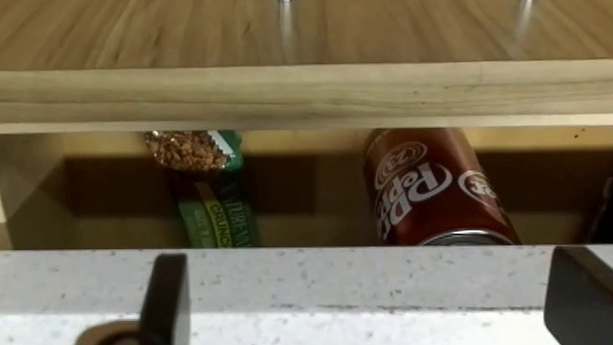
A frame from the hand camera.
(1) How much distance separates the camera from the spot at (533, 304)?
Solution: The depth is 23.0 centimeters.
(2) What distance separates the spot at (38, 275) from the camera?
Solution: 23.4 centimeters.
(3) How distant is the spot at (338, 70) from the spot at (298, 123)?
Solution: About 2.4 centimeters.
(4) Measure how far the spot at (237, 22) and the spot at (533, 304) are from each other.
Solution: I get 14.7 centimeters.
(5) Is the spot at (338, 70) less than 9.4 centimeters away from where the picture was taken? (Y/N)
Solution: N
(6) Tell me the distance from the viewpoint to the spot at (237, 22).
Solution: Around 25.9 centimeters.
